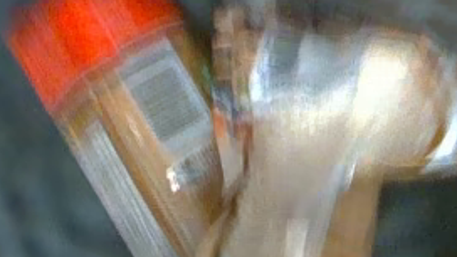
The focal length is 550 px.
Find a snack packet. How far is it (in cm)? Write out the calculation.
Location: (113, 62)
Edge pixels: (68, 140), (203, 75)
Apparent span = sqrt((203 - 68)^2 + (140 - 75)^2) = 150 px
True span ≈ 6.9 cm
Depth = focal length * true span / apparent span = 550 * 6.9 / 150 = 25.3 cm
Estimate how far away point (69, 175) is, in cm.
28.4
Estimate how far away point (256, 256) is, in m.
0.182
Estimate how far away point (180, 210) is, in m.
0.232
